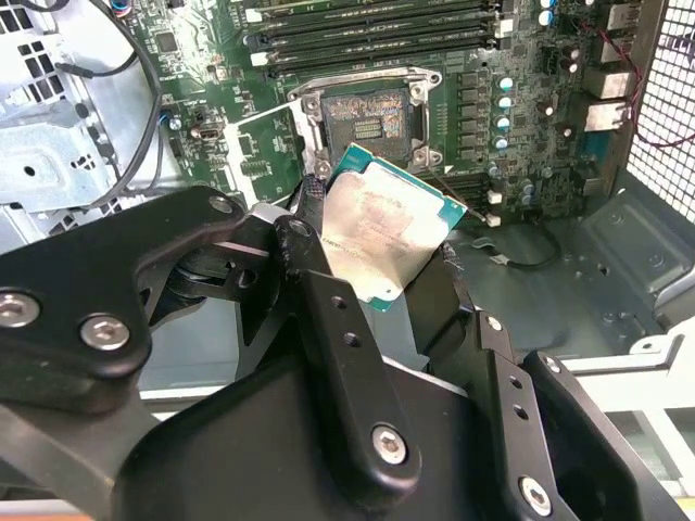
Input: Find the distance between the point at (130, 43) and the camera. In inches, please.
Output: 10.5 in
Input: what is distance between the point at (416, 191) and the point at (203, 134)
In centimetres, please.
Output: 20.8 cm
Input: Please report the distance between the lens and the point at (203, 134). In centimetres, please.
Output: 29.4 cm
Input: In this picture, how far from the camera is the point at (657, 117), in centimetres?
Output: 24.0 cm
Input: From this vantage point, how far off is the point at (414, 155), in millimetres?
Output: 306 mm
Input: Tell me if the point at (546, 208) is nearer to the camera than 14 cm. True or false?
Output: false
